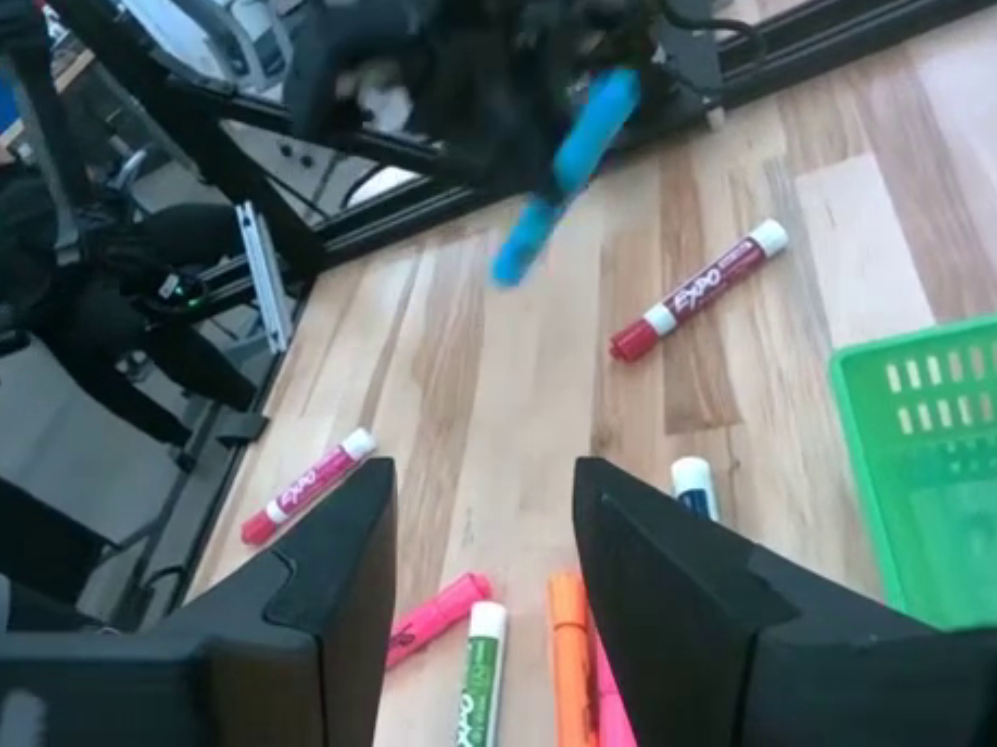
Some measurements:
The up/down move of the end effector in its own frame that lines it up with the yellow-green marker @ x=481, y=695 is 20.7 cm down.
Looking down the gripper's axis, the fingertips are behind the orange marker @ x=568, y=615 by 17.2 cm.
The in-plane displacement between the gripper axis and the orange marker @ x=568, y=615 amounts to 6.0 cm right and 17.4 cm down.
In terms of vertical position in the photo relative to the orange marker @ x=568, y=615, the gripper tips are further up.
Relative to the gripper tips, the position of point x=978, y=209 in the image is higher.
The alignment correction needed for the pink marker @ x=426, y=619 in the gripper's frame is 0.6 cm left and 20.7 cm down.
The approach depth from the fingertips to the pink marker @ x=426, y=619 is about 20.8 cm.
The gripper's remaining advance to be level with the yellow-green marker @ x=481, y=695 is 15.6 cm.
